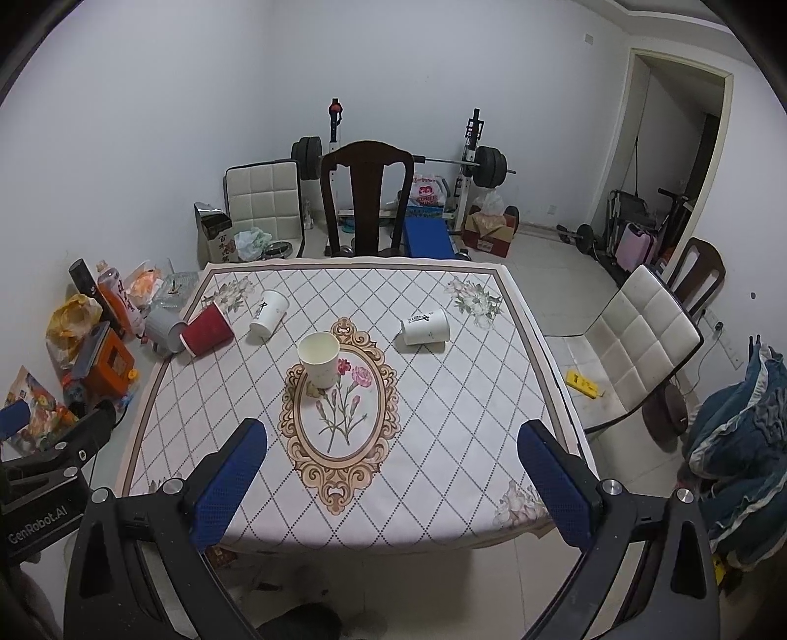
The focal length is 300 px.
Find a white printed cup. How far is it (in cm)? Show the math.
Location: (318, 349)
Edges: (318, 332), (318, 388)
Span in pixels = 388 - 332 = 56 px
Physical span: about 10.3 cm
Distance = focal length * physical span / span in pixels = 300 * 10.3 / 56 = 55.2 cm
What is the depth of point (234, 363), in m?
0.575
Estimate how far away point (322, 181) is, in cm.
119.6
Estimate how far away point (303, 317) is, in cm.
67.7
